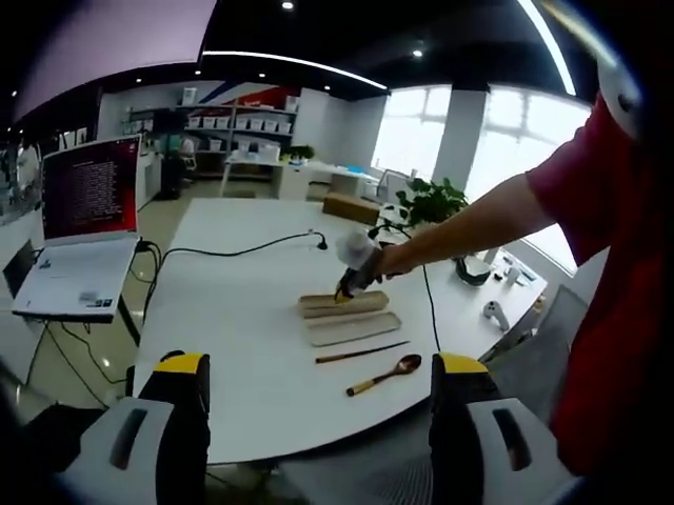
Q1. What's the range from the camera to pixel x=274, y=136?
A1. 15.9 feet.

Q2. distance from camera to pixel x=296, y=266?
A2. 2.2 feet.

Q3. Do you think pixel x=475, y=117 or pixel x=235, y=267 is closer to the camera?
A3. Pixel x=235, y=267.

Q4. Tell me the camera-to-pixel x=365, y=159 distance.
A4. 15.3 feet.

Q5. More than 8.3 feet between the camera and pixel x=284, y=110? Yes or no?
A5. Yes.

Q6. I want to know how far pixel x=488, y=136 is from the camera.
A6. 6.7 feet.

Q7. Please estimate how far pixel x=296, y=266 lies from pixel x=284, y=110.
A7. 18.0 feet.

